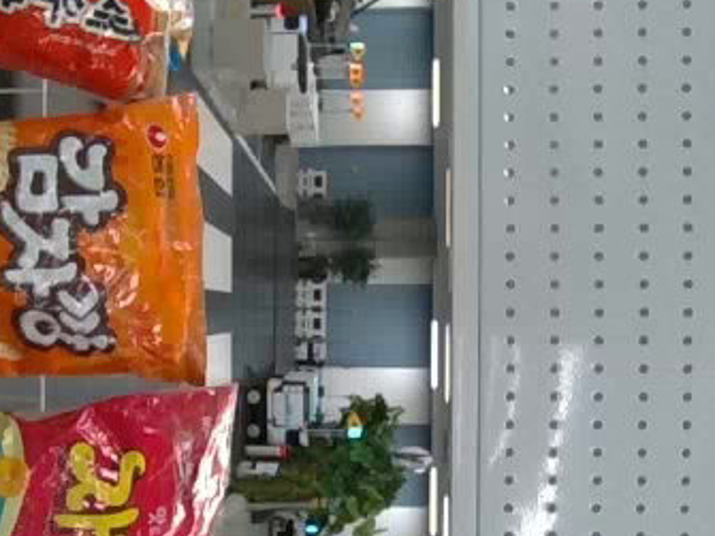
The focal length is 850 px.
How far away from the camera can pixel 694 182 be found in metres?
0.492

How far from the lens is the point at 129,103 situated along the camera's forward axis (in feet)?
1.509

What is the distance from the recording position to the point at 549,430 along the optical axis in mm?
481

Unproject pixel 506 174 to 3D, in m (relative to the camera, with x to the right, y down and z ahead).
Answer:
(0.083, -0.053, 0.488)

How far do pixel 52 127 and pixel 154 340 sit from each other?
5.01 inches

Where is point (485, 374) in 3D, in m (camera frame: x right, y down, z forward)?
(0.071, 0.060, 0.481)

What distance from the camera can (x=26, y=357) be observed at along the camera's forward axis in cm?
43.9

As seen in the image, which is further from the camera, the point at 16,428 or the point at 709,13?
the point at 709,13

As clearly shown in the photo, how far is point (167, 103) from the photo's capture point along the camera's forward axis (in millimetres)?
461

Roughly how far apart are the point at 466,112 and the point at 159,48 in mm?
180

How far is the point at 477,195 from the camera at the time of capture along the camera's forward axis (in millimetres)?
486

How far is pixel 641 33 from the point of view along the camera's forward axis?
49.5cm

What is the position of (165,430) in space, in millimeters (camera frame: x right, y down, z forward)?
(-103, 87, 441)

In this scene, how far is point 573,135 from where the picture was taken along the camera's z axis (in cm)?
49.1

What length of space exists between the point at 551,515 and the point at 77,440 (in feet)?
0.865

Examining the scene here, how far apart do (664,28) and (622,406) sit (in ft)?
0.703

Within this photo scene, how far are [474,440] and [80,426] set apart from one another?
0.712 feet

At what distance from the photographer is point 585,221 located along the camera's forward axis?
1.602 feet

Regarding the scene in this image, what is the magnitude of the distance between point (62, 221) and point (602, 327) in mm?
301
